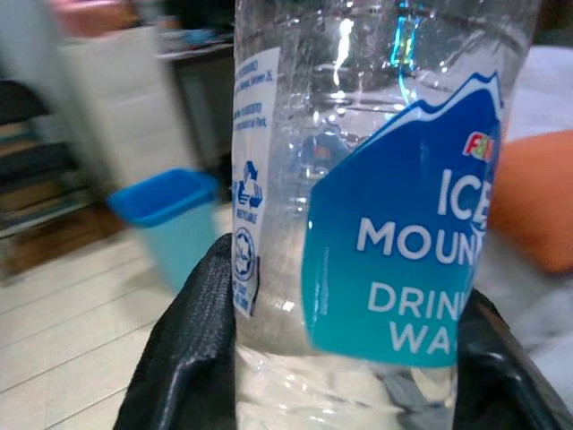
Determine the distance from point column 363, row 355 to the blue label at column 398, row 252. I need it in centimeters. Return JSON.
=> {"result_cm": 2}
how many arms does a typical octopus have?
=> eight
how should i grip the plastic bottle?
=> gently around the sides, without crushing it
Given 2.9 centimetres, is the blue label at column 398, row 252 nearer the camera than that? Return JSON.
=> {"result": false}
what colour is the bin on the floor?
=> light blue
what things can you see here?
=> a clear plastic water bottle held by dark gripper fingers, a bin, a dark chair, an orange cushion-like thing and a pale tiled floor.
